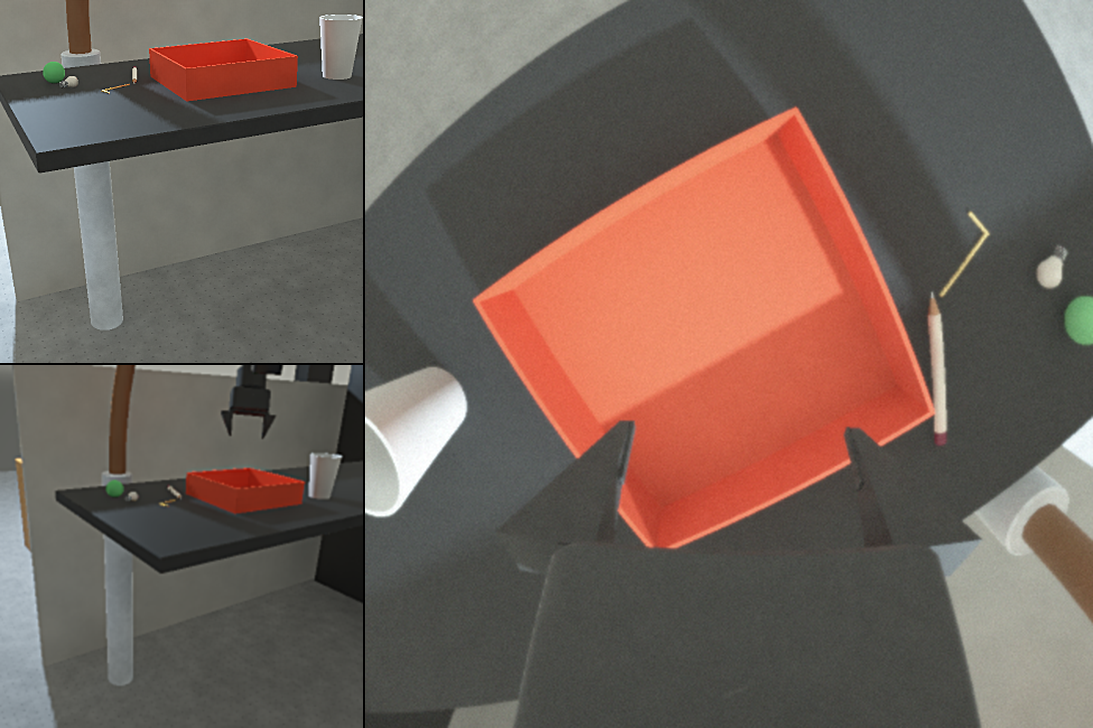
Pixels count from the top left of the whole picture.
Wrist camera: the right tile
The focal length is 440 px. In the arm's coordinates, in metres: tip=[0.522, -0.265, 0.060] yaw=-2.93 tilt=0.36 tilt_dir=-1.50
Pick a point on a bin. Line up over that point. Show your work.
Bin: pixel (716, 333)
Spot straight below the gripper: (719, 331)
Error right in the image ≈ -0.002 m
Error up in the image ≈ -0.002 m
Image right, in the arm's axes = (cos(yaw), sin(yaw)) = (cos(-2.93), sin(-2.93)) = (-0.978, -0.210)
Image up, in the arm's axes = (-sin(yaw), cos(yaw)) = (0.210, -0.978)
Move = error right × image right + error up × image up = -0.002 × (-0.978, -0.210) + (-0.002) × (0.210, -0.978) = (0.002, 0.002) m
Target = tip + move = (0.522, -0.265) + (0.002, 0.002) = (0.524, -0.263) m
Length of the move = √(0.002² + 0.002²) = 0.003 m
Lined up to begin with (within 0.02 m)? 0.003 < 0.02, so yes
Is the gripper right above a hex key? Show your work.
Hex key: pixel (969, 255)
Spot straight below the gripper: (719, 331)
Error right in the image ≈ 0.189 m
Error up in the image ≈ 0.067 m
Image right, in the arm's axes = (cos(yaw), sin(yaw)) = (cos(-2.93), sin(-2.93)) = (-0.978, -0.210)
Image up, in the arm's axes = (-sin(yaw), cos(yaw)) = (0.210, -0.978)
Move = error right × image right + error up × image up = 0.189 × (-0.978, -0.210) + 0.067 × (0.210, -0.978) = (-0.171, -0.105) m
Target = tip + move = (0.522, -0.265) + (-0.171, -0.105) = (0.351, -0.370) m
Length of the move = √((-0.171)² + (-0.105)²) = 0.201 m
Lined up (within 0.02 m)? 0.201 ≥ 0.02, so no
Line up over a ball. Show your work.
Ball: pixel (1085, 320)
Spot straight below the gripper: (719, 331)
Error right in the image ≈ 0.306 m
Error up in the image ≈ 0.028 m
Image right, in the arm's axes = (cos(yaw), sin(yaw)) = (cos(-2.93), sin(-2.93)) = (-0.978, -0.210)
Image up, in the arm's axes = (-sin(yaw), cos(yaw)) = (0.210, -0.978)
Move = error right × image right + error up × image up = 0.306 × (-0.978, -0.210) + 0.028 × (0.210, -0.978) = (-0.293, -0.092) m
Target = tip + move = (0.522, -0.265) + (-0.293, -0.092) = (0.229, -0.357) m
Length of the move = √((-0.293)² + (-0.092)²) = 0.307 m
Lined up to begin with (within 0.02 m)? 0.307 ≥ 0.02, so no
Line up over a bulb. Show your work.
Bulb: pixel (1051, 269)
Spot straight below the gripper: (719, 331)
Error right in the image ≈ 0.266 m
Error up in the image ≈ 0.066 m
Image right, in the arm's axes = (cos(yaw), sin(yaw)) = (cos(-2.93), sin(-2.93)) = (-0.978, -0.210)
Image up, in the arm's axes = (-sin(yaw), cos(yaw)) = (0.210, -0.978)
Move = error right × image right + error up × image up = 0.266 × (-0.978, -0.210) + 0.066 × (0.210, -0.978) = (-0.246, -0.120) m
Target = tip + move = (0.522, -0.265) + (-0.246, -0.120) = (0.276, -0.385) m
Length of the move = √((-0.246)² + (-0.120)²) = 0.274 m
Lined up to begin with (within 0.02 m)? 0.274 ≥ 0.02, so no
